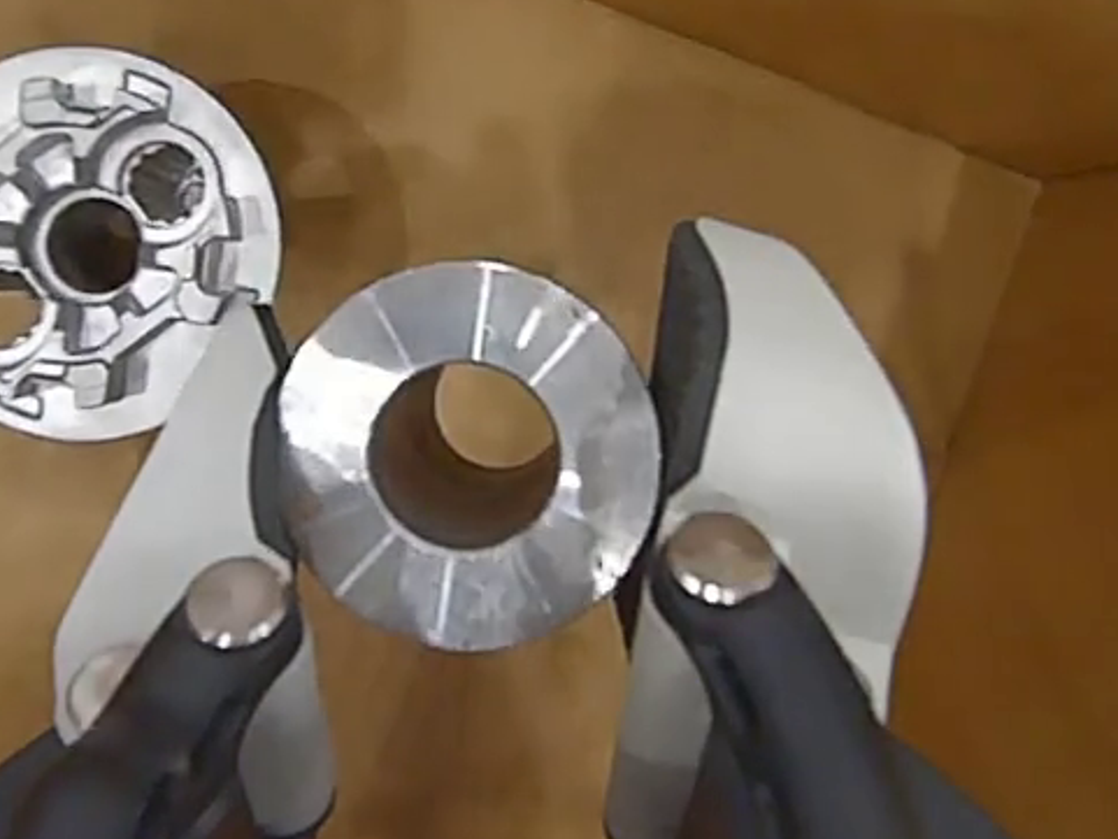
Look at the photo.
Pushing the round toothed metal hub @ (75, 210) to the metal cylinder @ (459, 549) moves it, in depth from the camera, closer
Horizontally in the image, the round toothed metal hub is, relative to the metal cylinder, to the left.
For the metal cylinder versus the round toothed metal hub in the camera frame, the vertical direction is down.
